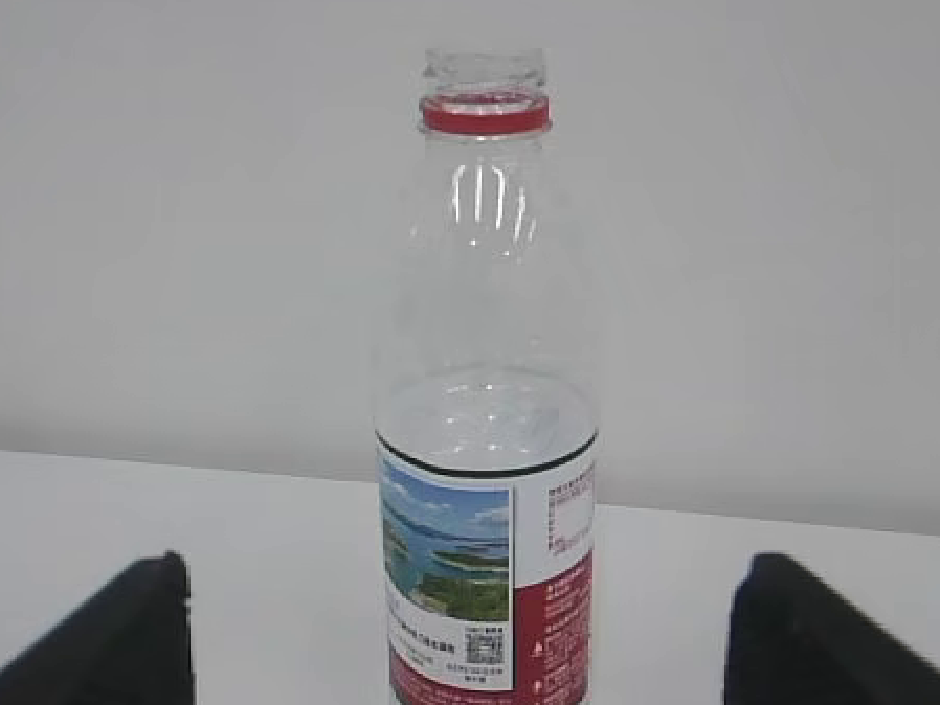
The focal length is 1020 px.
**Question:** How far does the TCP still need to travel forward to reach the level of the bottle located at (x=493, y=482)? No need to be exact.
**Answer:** Approx. 13cm.

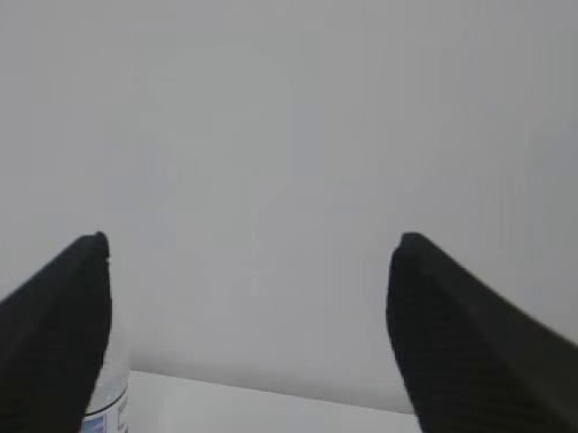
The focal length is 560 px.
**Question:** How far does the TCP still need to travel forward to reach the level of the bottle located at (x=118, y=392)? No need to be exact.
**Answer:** Approx. 18cm.

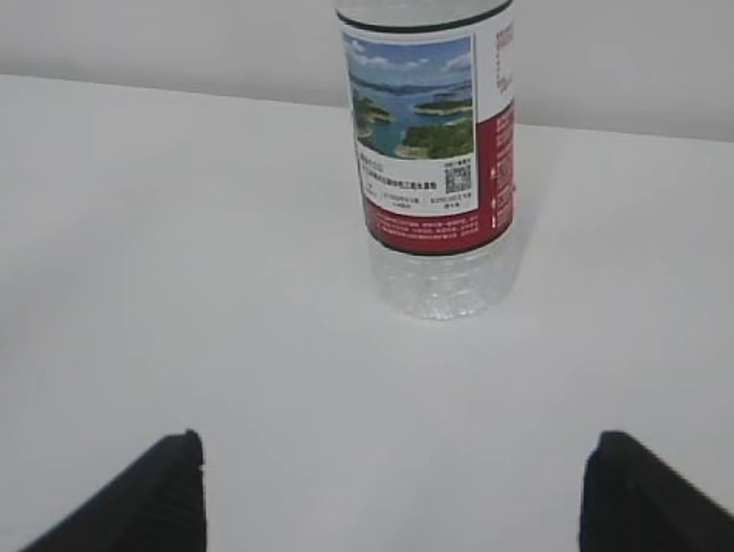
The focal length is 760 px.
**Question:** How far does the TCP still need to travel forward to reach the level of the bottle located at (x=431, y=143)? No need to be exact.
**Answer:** Approx. 17cm.

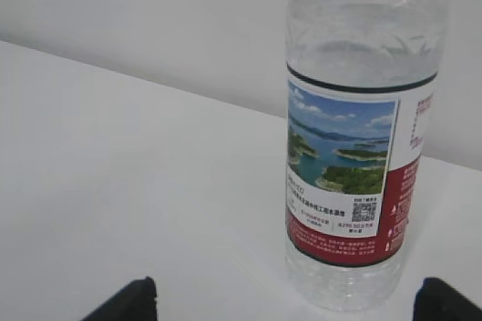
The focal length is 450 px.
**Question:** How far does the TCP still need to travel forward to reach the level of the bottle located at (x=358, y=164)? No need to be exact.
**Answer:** Approx. 7cm.

